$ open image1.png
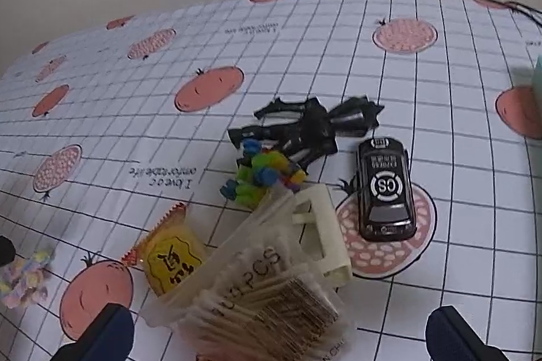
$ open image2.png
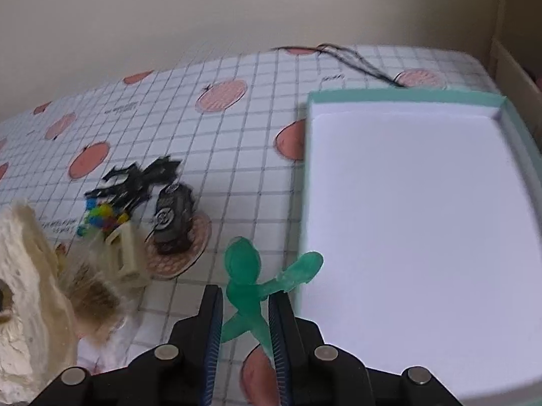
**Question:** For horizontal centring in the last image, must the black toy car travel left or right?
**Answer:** Right

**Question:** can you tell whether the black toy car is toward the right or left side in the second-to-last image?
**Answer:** Right

